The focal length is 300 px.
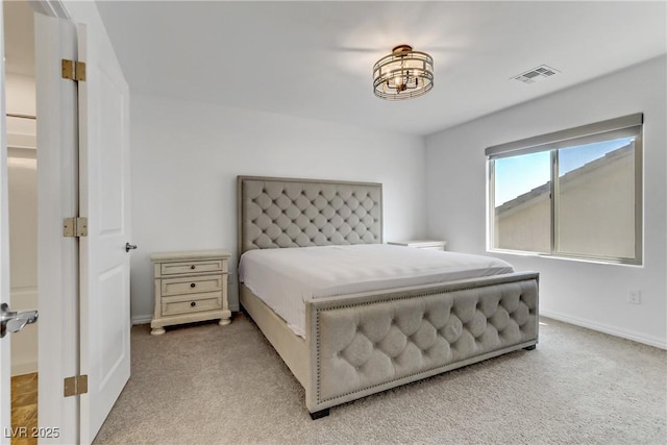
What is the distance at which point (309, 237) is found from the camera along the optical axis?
12.5 feet

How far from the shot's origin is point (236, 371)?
2.10 meters

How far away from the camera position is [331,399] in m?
1.60

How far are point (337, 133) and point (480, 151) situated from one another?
6.44ft

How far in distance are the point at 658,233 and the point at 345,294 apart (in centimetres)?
279

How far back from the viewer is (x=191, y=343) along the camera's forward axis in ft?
8.46

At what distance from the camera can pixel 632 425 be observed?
5.04 feet

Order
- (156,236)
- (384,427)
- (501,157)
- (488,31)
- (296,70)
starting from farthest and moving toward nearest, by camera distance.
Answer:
(501,157)
(156,236)
(296,70)
(488,31)
(384,427)

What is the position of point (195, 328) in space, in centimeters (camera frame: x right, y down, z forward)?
(-137, 106, 293)

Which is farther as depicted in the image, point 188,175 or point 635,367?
point 188,175

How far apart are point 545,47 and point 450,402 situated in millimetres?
2661

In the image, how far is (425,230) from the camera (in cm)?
489

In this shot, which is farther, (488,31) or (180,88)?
(180,88)

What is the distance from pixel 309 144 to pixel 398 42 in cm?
195

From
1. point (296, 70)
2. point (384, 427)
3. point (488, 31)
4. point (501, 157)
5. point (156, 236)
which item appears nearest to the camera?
point (384, 427)

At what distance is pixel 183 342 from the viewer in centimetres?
260

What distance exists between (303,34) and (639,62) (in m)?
2.86

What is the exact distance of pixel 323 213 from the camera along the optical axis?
3914 millimetres

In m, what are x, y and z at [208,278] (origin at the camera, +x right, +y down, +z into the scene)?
(-1.26, 0.57, 2.98)

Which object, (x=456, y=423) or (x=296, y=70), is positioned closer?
(x=456, y=423)

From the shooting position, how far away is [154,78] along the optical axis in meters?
2.79

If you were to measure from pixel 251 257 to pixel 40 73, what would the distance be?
207cm

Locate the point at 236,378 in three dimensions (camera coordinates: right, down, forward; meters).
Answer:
(-0.66, 1.06, 2.00)
